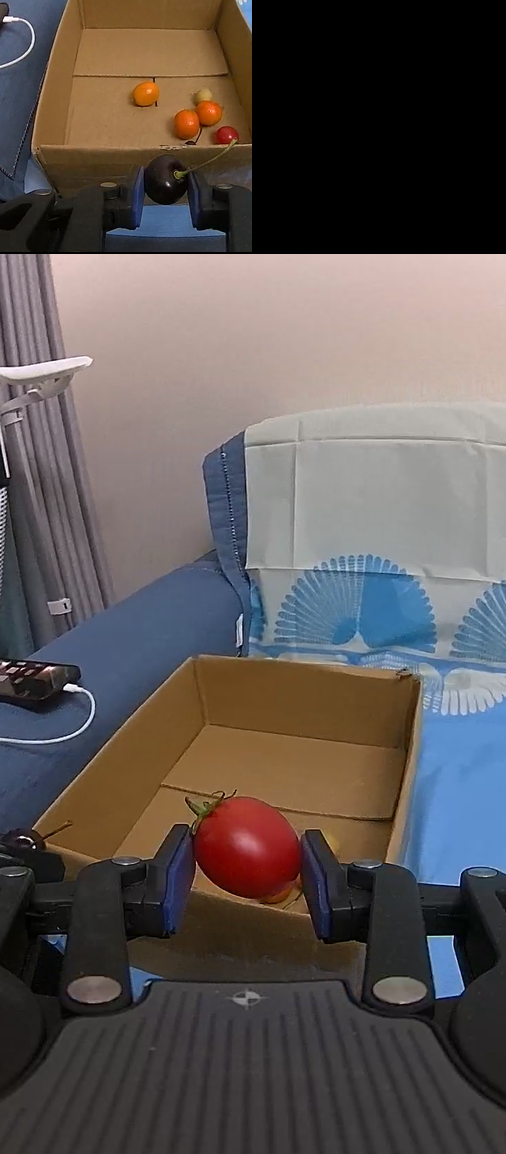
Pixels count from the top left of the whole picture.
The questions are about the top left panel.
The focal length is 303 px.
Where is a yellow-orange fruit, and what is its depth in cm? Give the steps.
Position in the image: (146, 93)
Edge pixels: (132, 94), (159, 94)
Apparent size = 159 − 132 = 27 px
Actual size ≈ 3.9 cm
Distance = focal length × actual size / apparent size = 303 × 3.9 / 27 = 43.8 cm
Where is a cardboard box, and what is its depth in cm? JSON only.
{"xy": [94, 164], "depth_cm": 30.2}
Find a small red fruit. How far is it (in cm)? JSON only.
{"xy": [226, 135], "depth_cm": 40.2}
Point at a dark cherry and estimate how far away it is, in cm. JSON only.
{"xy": [165, 185], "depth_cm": 13.6}
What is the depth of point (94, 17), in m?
0.551
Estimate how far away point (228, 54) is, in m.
0.528
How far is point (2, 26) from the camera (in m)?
0.372
